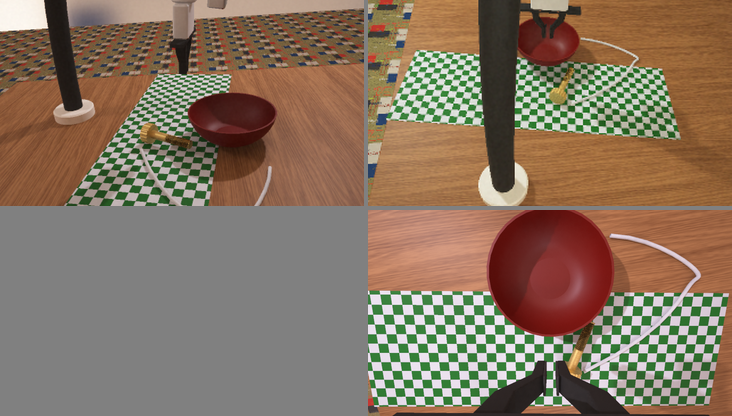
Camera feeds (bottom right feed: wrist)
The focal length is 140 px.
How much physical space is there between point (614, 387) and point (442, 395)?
322 mm

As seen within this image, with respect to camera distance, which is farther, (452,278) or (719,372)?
(719,372)

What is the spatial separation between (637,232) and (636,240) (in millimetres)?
16

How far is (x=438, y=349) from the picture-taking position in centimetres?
25.1

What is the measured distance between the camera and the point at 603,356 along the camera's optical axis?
0.256m

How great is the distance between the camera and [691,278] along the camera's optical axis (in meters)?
0.240

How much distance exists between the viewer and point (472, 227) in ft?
0.736

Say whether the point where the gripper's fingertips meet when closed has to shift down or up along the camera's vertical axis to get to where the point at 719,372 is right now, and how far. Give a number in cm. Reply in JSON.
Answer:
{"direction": "down", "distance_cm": 6.3}

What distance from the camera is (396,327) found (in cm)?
24.4

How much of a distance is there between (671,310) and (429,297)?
40.9cm

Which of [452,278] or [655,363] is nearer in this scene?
[452,278]

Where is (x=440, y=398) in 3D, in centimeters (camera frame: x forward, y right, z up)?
(26.4, -20.4, -16.0)

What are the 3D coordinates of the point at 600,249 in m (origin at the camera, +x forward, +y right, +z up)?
(0.190, 0.067, 0.085)

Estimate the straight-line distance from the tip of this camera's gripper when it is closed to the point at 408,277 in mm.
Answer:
280

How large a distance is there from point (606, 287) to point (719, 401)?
1.093ft

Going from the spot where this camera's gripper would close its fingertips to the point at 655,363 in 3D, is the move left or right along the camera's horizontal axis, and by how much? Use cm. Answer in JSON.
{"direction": "right", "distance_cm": 19.2}

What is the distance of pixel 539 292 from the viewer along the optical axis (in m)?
0.235

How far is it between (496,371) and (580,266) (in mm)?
232

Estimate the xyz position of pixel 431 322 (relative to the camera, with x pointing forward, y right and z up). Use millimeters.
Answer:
(244, -204, -17)

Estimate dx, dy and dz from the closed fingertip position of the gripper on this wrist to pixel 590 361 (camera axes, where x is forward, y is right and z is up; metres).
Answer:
(0.138, 0.073, -0.042)

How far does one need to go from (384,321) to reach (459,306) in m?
0.131

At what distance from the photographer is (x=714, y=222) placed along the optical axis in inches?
8.97

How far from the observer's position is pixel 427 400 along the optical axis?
0.264 meters

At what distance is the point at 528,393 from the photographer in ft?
0.277
